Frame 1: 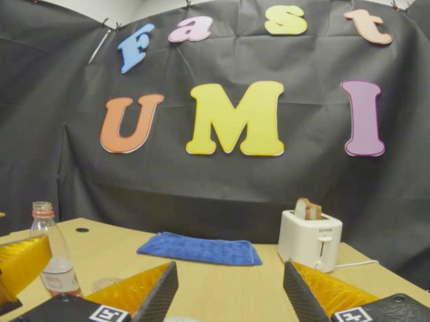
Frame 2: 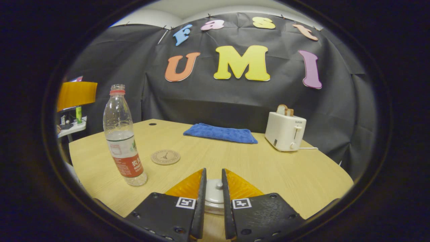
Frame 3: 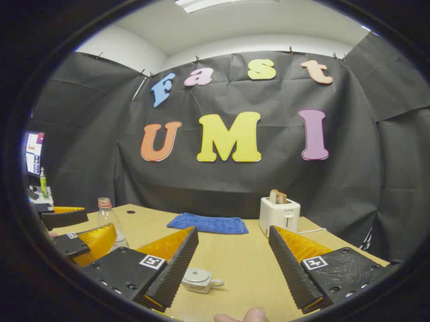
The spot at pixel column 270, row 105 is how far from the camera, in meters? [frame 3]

0.712

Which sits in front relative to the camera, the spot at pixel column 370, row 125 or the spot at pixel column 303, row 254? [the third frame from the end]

spot at pixel column 303, row 254

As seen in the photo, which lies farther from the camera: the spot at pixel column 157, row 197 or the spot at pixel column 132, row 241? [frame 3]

spot at pixel column 157, row 197

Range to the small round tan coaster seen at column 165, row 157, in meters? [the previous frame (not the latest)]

0.286

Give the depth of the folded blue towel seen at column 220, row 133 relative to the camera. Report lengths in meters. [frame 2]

0.523

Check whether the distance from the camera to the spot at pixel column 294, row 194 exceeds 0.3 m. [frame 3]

Yes

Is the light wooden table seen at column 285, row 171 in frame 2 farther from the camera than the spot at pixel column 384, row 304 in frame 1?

Yes

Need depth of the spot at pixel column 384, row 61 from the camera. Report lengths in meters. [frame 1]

0.563

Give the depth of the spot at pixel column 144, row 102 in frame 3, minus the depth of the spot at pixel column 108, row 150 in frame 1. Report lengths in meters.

0.175

